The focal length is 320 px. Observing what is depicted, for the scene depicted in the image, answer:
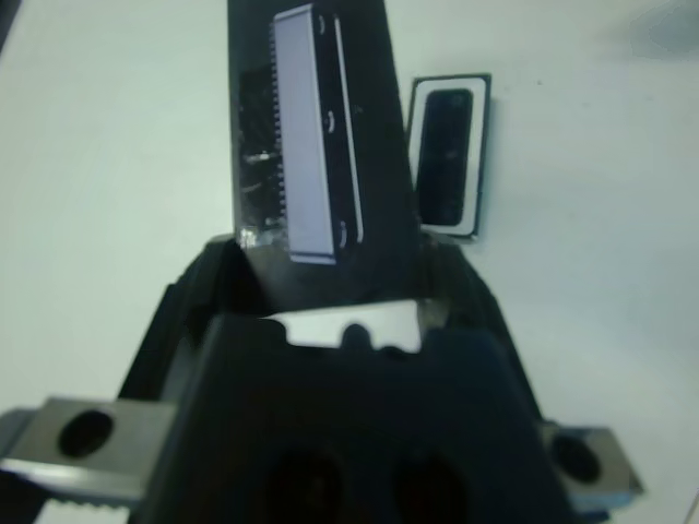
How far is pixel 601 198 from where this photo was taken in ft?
0.63

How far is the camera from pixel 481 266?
205mm

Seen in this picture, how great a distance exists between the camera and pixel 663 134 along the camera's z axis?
185mm

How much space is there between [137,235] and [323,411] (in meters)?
0.30

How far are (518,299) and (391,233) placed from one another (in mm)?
140

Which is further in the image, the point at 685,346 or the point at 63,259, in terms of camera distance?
the point at 63,259

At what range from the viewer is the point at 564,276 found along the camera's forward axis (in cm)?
19.1

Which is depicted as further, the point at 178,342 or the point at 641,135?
the point at 641,135

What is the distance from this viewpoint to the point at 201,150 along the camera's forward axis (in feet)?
0.92

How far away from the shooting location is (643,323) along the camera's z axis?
0.580ft

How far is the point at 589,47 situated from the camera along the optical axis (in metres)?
0.20

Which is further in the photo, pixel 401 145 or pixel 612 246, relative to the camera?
pixel 612 246

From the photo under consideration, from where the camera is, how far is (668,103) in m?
0.19

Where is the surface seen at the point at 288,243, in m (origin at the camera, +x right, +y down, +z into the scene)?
(-0.013, -0.006, 0.101)

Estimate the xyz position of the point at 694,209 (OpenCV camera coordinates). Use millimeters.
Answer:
(208, -31, 176)

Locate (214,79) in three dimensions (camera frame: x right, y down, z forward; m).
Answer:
(-0.103, -0.164, 0.286)

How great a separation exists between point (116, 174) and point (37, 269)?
0.419ft

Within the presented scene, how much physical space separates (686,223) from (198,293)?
25.6cm

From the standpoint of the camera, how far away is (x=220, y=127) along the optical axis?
0.28m

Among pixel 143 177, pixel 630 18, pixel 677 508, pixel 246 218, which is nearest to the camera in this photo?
pixel 246 218

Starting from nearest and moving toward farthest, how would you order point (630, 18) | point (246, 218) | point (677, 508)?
1. point (246, 218)
2. point (677, 508)
3. point (630, 18)

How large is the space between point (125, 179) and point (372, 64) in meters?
0.28

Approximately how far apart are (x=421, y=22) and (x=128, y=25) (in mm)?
299
